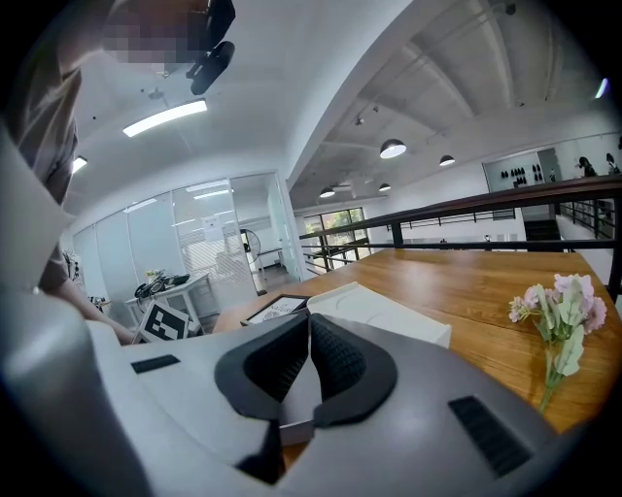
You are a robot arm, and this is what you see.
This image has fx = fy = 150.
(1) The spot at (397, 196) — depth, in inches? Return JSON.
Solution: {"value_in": 267.4}
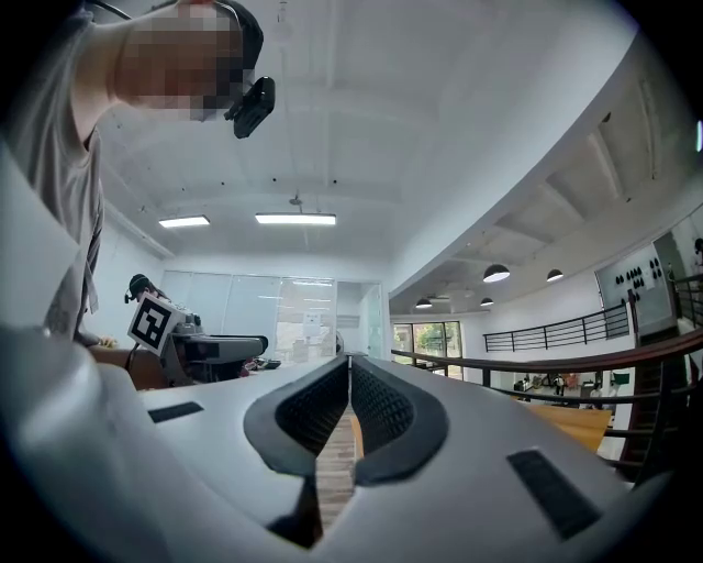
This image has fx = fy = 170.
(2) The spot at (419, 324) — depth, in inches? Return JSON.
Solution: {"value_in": 256.2}
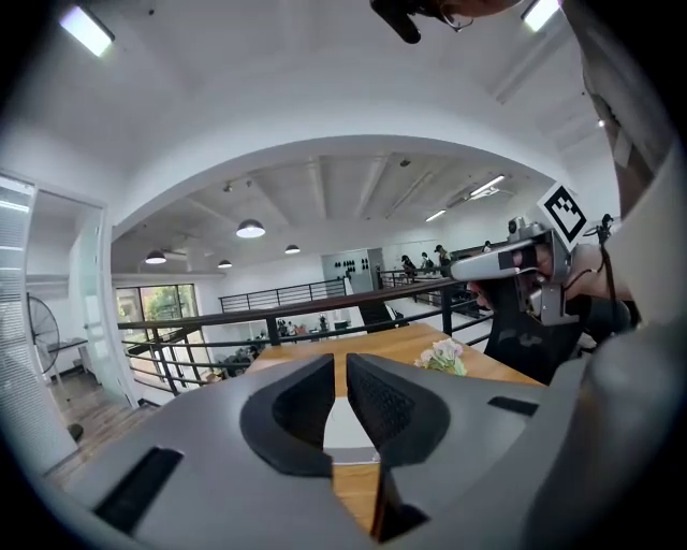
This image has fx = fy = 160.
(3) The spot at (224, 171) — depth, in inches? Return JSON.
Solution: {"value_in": 41.1}
